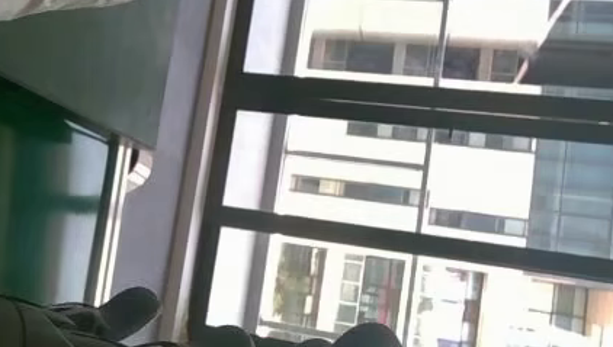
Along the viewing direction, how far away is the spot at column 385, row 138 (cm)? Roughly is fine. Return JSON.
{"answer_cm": 273}
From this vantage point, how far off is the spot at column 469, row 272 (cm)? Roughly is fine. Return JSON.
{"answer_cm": 259}
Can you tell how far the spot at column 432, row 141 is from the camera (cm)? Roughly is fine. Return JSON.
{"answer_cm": 270}
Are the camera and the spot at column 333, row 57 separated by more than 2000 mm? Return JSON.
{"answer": true}
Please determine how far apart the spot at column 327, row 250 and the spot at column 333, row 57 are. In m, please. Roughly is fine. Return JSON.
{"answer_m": 0.86}
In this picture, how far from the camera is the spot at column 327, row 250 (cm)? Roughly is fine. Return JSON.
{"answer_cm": 269}
